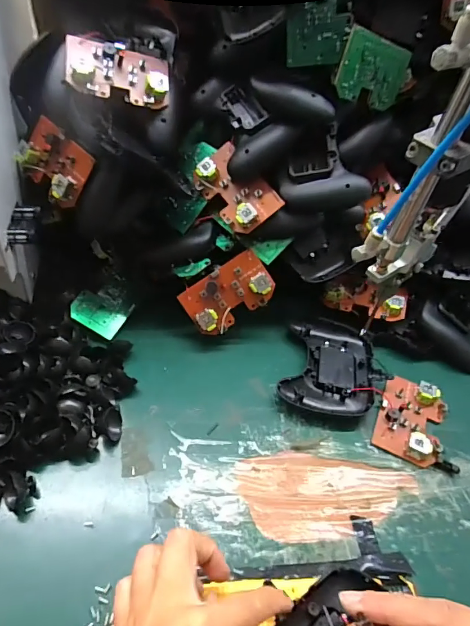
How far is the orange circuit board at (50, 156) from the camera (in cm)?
39.3
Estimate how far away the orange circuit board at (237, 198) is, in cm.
42.7
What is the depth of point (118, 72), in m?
0.374
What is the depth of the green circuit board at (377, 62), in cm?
40.6
